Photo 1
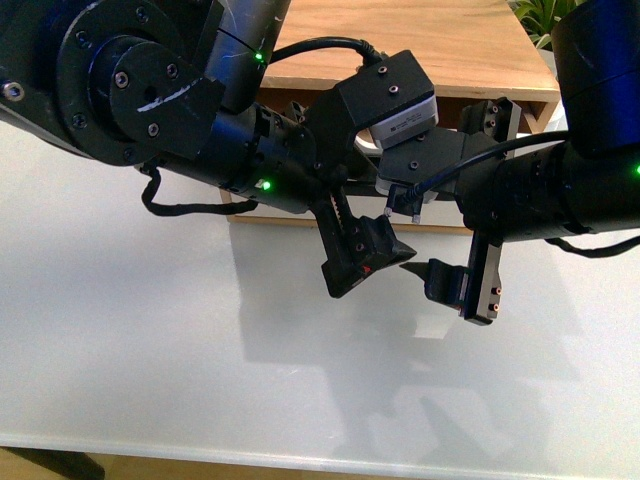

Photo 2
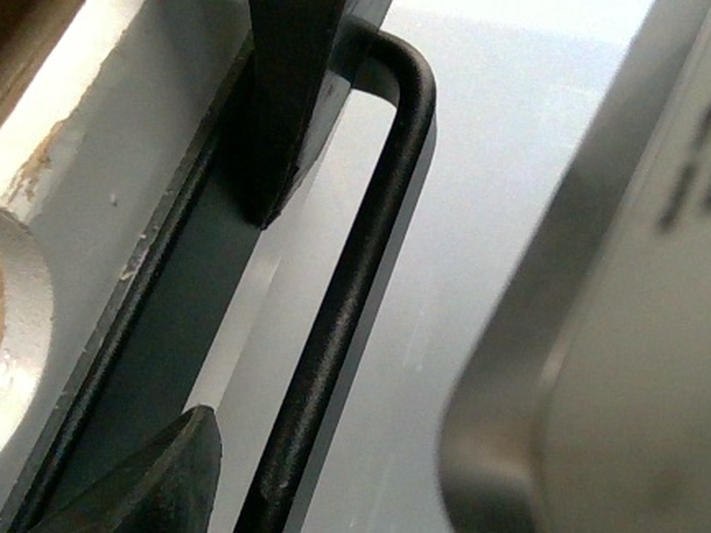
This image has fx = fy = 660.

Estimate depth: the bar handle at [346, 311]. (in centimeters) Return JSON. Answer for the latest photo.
{"value_cm": 9.9}
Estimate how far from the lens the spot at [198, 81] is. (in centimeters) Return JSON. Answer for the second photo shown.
{"value_cm": 10.6}
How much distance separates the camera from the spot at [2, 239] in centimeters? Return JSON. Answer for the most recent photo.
{"value_cm": 8.3}
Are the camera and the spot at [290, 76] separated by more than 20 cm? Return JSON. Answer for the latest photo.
{"value": false}
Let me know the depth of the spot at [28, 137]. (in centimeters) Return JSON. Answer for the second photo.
{"value_cm": 8.1}
